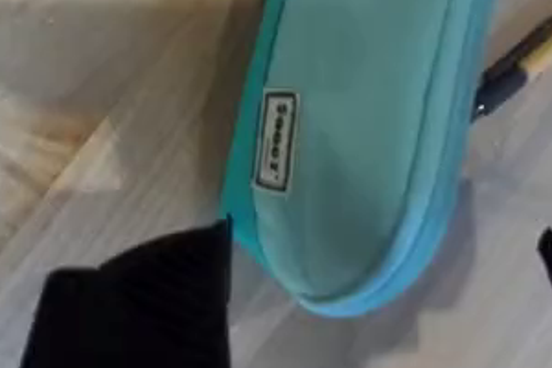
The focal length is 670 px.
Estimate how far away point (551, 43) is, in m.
0.289
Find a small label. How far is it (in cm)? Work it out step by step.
Pixel: (278, 162)
Edge pixels: (271, 189), (281, 90)
Size in the image = sqrt((281 - 271)^2 + (189 - 90)^2) = 100 px
Real size: about 3.3 cm
Depth = focal length * real size / size in the image = 670 * 3.3 / 100 = 22.1 cm
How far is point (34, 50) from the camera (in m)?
0.247
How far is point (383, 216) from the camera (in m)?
0.190
